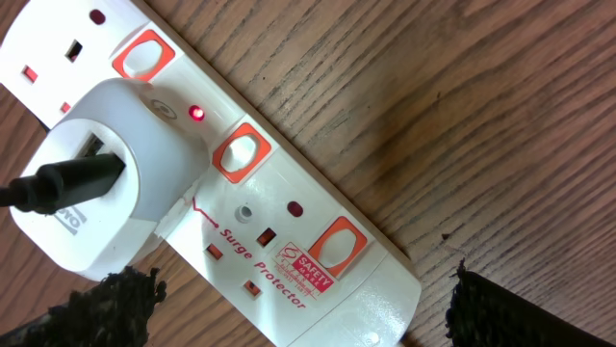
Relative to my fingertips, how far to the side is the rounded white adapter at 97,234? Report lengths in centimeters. left by 6.6 cm
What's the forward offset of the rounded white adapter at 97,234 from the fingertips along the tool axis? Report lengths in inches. 0.4 in
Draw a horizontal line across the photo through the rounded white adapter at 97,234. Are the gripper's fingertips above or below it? below
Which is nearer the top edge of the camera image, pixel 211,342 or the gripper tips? the gripper tips
